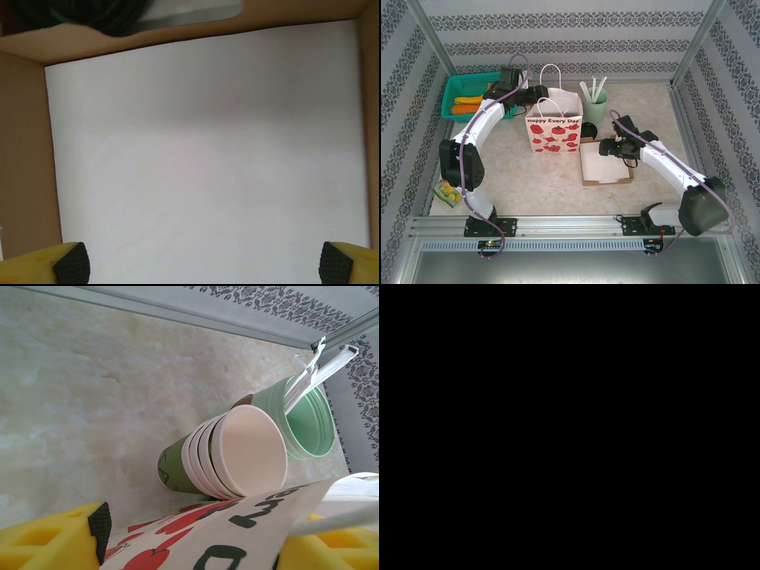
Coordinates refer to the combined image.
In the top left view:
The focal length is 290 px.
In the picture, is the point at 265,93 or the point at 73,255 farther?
the point at 265,93

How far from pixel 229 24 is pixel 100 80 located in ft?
0.32

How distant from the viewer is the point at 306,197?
0.18m

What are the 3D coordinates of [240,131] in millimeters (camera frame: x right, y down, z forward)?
(33, -7, 184)

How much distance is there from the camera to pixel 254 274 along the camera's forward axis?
187 millimetres

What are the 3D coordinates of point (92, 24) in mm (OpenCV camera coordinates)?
(-60, -73, 183)

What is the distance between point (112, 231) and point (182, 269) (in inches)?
2.28

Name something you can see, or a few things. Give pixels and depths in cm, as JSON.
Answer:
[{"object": "round black lid", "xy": [105, 4], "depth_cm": 18.6}]

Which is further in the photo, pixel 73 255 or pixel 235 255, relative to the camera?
pixel 235 255

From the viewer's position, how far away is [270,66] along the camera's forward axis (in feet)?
0.58

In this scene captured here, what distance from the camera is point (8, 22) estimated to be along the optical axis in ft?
0.61

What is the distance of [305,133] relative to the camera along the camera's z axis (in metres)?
0.17

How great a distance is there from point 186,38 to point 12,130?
0.411 ft

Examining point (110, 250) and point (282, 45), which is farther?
point (110, 250)

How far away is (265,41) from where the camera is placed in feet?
0.58

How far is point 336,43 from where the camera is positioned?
0.548ft

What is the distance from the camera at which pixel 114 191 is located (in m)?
0.21

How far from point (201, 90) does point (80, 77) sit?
0.09m
